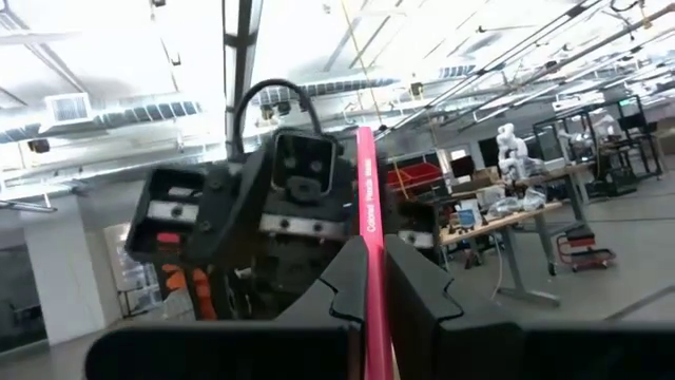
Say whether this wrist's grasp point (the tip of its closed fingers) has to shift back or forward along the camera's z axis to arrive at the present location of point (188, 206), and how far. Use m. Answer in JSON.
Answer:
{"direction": "forward", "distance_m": 0.095}

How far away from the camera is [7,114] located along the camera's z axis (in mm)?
3508

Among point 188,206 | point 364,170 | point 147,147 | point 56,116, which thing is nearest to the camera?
point 364,170

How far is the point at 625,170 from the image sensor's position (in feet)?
15.810

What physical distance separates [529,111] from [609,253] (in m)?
2.759

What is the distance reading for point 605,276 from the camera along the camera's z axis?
2909 mm

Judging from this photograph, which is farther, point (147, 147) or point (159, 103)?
point (147, 147)

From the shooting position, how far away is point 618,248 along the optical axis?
11.128 ft

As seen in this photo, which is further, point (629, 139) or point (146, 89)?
point (629, 139)

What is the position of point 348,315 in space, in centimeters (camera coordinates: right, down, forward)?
(0.2, 2.2, 5.9)

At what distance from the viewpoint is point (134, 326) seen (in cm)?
3.5

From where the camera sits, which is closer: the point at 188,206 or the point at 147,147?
the point at 188,206

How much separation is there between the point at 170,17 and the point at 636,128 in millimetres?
6072

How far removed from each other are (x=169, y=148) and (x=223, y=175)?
4829 mm

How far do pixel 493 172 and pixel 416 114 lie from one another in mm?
1807

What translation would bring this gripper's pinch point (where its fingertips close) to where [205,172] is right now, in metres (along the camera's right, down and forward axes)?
(-0.090, -0.030, 0.093)

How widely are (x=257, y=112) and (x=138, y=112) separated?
1456mm

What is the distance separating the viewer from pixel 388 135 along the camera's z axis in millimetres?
4903

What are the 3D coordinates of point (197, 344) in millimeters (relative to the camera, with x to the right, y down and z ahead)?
(-15, 16, 35)

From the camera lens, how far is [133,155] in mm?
4453

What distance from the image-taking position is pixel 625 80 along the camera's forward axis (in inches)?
193.73

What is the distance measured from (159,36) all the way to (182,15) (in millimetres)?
366

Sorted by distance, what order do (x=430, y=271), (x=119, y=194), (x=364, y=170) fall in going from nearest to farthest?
1. (x=430, y=271)
2. (x=364, y=170)
3. (x=119, y=194)

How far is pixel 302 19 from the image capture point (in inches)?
125.47

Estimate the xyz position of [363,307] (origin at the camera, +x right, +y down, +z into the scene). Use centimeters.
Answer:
(0.5, 2.2, 6.4)

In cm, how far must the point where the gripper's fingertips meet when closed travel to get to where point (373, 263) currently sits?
1.3

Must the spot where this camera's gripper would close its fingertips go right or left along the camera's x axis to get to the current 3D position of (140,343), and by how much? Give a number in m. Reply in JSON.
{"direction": "left", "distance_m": 0.031}
